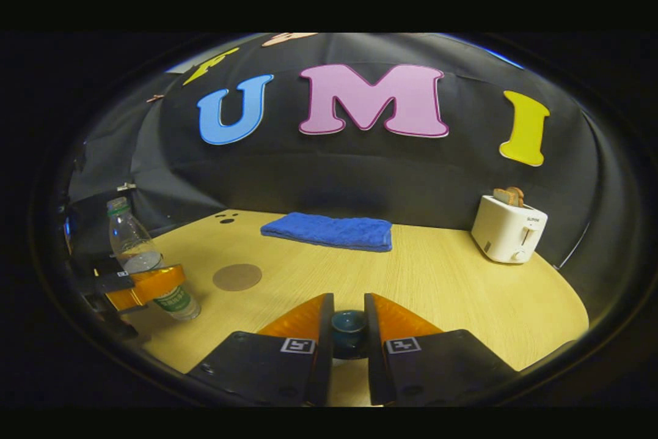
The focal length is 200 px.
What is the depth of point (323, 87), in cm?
39.3
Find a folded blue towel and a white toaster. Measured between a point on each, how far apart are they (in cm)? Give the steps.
Folded blue towel: at (327, 231), depth ≈ 48.9 cm
White toaster: at (509, 230), depth ≈ 32.0 cm
Offset in the image plane ≈ 40.3 cm
Depth offset = 48.9 - 32.0 = 16.9 cm
Straight-line distance = √(offset in the image plane² + depth offset²) = √(40.3² + 16.9²) = 43.7 cm
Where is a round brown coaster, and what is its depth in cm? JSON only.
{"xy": [237, 277], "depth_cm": 30.7}
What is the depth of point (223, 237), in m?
0.454
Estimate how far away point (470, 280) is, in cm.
31.4
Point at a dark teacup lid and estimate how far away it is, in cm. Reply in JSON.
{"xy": [348, 322], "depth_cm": 10.6}
